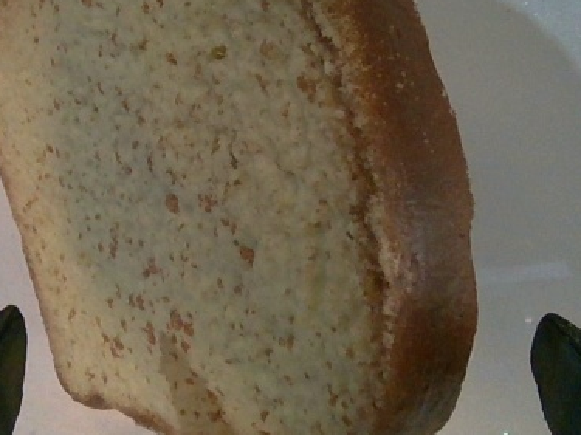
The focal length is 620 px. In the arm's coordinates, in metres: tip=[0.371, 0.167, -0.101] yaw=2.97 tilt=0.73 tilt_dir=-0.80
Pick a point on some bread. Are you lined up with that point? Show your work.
Bread: pixel (230, 155)
Where the gripper would land if lowered vertically: (276, 332)
Offset right in the image ≈ -0.002 m
Offset up in the image ≈ 0.029 m
Image right, in the arm's axes = (cos(yaw), sin(yaw)) = (cos(2.97), sin(2.97)) = (-0.985, 0.171)
Image up, in the arm's axes = (-sin(yaw), cos(yaw)) = (-0.171, -0.985)
Move = offset right · image right + offset up · image up = -0.002 · (-0.985, 0.171) + 0.029 · (-0.171, -0.985) = (-0.003, -0.029) m
Target = tip + move = (0.371, 0.167) + (-0.003, -0.029) = (0.368, 0.138) m
Length of the move = √((-0.003)² + (-0.029)²) = 0.029 m
Lined up (within 0.02 m)? 0.029 ≥ 0.02, so no
